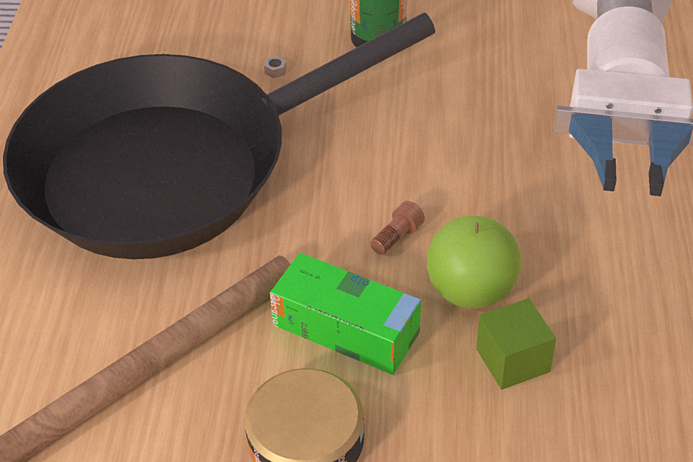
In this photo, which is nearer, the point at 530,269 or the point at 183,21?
the point at 530,269

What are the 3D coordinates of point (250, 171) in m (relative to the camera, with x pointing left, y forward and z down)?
(0.085, 1.056, -0.053)

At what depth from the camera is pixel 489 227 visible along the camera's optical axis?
0.918 meters

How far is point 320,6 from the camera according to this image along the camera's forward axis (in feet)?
4.019

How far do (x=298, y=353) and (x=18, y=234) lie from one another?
276 mm

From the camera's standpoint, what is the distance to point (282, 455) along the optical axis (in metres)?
0.819

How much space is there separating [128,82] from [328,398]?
1.351ft

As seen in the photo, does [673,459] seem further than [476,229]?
No

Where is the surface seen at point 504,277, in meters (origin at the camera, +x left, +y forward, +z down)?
(-0.121, 0.909, 0.036)

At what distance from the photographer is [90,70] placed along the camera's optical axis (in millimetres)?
1094

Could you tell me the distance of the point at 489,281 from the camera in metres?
0.904

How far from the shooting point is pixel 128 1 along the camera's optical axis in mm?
1238

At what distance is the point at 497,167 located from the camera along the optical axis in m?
1.058

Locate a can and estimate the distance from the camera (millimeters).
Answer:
(304, 419), 839 millimeters

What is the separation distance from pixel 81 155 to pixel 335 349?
12.62 inches

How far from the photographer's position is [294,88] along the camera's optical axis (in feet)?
3.489

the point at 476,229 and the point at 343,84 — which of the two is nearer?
the point at 476,229

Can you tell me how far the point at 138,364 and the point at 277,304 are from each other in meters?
0.114

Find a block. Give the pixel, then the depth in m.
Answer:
(515, 343), 0.872 m
